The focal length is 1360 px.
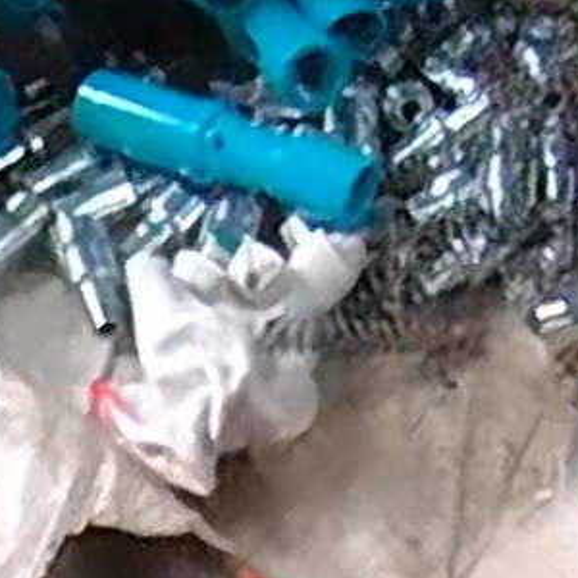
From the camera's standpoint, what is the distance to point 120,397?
462mm

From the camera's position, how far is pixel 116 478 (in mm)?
425

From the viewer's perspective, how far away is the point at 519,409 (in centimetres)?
48.2

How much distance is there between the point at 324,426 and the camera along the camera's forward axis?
1.565ft

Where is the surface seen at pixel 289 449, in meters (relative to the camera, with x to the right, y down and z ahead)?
(0.001, 0.054, 0.471)

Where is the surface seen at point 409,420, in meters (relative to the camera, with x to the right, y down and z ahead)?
(0.043, 0.046, 0.483)

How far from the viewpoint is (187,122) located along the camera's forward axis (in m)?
0.515

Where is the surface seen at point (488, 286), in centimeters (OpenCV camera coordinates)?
(7.4, -0.1, 50.4)

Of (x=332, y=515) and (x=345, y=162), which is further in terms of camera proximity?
(x=345, y=162)

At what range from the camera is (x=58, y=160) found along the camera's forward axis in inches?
21.59

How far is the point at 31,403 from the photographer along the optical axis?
44.2cm

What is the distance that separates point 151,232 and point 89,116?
5.3 centimetres

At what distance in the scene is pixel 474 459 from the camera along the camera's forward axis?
1.545ft

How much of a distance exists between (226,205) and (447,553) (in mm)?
160

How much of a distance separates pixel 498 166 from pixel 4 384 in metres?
0.196

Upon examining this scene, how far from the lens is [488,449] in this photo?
473 mm

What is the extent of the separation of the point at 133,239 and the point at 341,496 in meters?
0.129

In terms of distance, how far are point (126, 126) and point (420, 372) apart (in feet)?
0.481

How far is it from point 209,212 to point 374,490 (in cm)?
12.8
